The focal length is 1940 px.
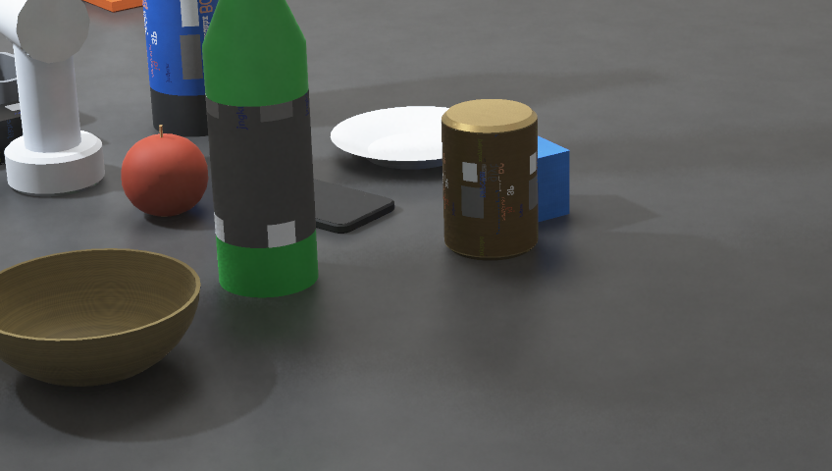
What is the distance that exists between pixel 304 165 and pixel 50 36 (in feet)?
1.02

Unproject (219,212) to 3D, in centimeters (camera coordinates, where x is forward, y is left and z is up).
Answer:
(144.4, 14.6, 1.7)

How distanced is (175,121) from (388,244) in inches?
13.60

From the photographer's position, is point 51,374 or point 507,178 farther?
point 507,178

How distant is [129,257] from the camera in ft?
4.59

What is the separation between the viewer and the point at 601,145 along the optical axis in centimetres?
174.4

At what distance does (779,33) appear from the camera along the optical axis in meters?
2.06

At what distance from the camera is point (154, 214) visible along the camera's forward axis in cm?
159.7

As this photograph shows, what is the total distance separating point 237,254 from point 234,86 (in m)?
0.13

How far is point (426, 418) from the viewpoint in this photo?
126.2 centimetres

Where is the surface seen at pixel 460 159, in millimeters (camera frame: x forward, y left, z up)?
(1478, -34, 58)

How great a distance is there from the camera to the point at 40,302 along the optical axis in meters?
1.39

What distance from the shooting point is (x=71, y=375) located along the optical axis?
128.2cm

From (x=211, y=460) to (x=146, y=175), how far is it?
414 millimetres

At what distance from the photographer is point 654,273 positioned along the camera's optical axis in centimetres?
147.2

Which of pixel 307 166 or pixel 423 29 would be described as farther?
pixel 423 29

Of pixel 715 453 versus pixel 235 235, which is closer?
pixel 715 453
